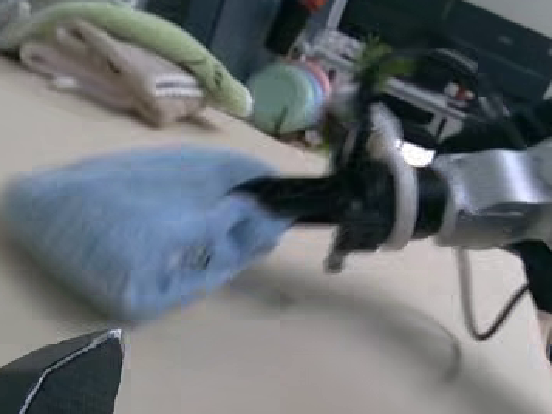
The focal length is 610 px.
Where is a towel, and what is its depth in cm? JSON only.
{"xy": [144, 232], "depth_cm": 30.7}
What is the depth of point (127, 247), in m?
0.30
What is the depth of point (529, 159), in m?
0.40
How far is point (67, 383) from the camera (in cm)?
8.0
